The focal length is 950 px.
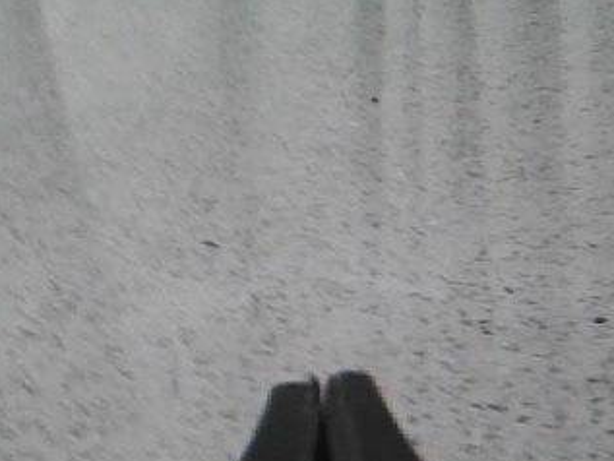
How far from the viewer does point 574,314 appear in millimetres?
255

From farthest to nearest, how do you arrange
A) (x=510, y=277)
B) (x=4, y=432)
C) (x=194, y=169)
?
(x=194, y=169), (x=510, y=277), (x=4, y=432)

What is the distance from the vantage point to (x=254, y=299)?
28.4cm

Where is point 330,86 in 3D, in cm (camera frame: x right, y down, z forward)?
(1.0, -6.5, 42.3)

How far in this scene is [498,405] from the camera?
23.0 cm

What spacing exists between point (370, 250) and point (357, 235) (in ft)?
0.036

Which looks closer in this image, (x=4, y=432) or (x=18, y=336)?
(x=4, y=432)

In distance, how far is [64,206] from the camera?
35.5cm

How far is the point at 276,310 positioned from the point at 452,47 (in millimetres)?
214

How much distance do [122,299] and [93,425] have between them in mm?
57

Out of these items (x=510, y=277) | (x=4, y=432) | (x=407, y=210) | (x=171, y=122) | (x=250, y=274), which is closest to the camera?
(x=4, y=432)

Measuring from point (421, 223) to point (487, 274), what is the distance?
0.122 feet

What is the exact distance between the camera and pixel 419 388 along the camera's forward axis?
9.44 inches

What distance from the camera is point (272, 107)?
41.0 cm

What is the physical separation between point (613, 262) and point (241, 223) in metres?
0.123

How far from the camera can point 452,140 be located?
0.357m

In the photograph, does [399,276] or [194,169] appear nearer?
[399,276]

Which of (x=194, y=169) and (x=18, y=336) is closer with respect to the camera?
(x=18, y=336)

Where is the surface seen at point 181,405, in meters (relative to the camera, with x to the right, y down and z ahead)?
(-0.032, 0.045, 0.247)

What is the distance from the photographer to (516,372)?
239mm

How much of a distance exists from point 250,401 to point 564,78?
22.0cm

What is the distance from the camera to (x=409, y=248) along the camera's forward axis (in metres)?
0.295

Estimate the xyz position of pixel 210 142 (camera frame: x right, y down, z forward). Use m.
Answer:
(-0.040, -0.036, 0.386)
